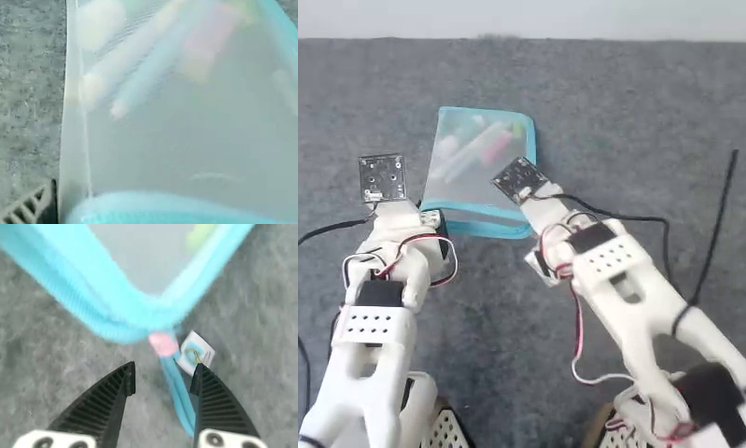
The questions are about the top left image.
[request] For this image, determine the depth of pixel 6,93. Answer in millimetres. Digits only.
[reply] 235
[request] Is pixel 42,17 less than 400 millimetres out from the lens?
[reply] Yep
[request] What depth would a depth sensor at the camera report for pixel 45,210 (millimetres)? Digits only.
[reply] 115
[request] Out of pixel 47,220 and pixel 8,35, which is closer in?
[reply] pixel 47,220
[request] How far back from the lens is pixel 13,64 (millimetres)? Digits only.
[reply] 247
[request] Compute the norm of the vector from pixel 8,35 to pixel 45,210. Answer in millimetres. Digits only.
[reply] 172
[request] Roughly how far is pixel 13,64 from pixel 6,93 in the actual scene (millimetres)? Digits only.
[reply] 21
